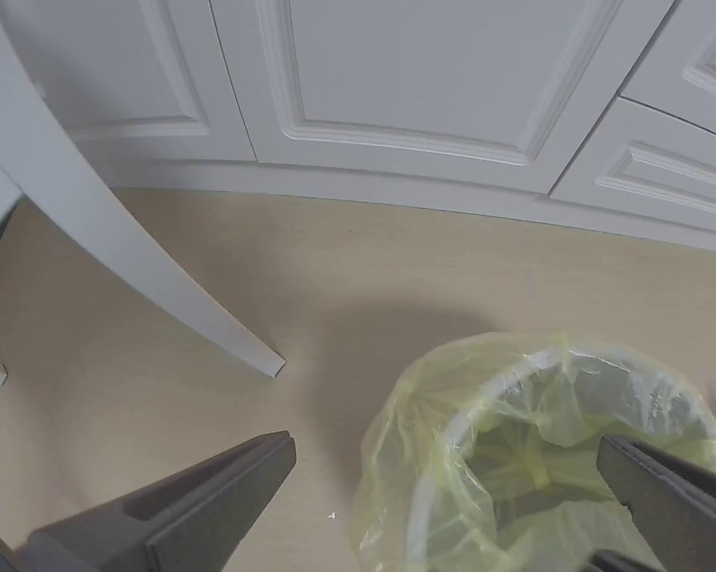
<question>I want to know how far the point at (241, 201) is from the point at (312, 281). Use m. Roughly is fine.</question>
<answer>0.18 m</answer>
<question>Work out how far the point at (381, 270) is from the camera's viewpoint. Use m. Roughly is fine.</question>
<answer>0.47 m</answer>
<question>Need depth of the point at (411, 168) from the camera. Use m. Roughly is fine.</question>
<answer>0.41 m</answer>
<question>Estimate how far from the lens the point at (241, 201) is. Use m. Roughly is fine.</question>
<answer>0.52 m</answer>
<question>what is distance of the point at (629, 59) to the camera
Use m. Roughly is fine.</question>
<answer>0.21 m</answer>
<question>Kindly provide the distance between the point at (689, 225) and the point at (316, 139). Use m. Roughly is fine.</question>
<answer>0.63 m</answer>
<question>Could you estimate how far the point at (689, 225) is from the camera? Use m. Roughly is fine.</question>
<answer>0.40 m</answer>
